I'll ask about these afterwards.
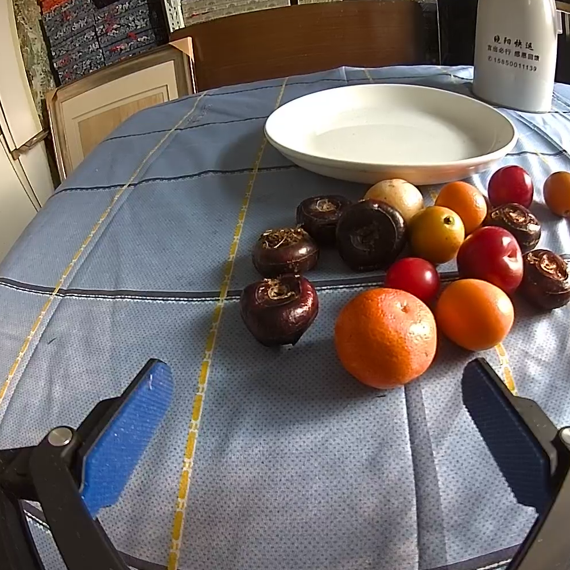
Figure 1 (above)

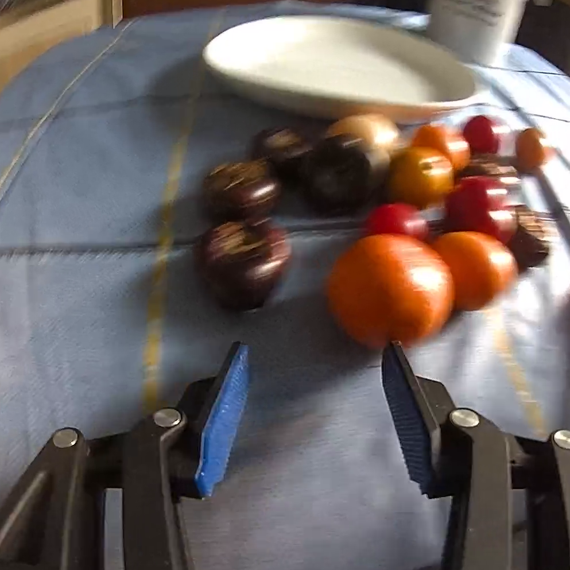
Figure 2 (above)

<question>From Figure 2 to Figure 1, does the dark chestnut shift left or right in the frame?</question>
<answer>right</answer>
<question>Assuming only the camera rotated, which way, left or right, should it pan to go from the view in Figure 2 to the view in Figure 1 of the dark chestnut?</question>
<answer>left</answer>
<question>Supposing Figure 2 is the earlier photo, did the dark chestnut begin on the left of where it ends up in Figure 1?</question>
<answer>yes</answer>
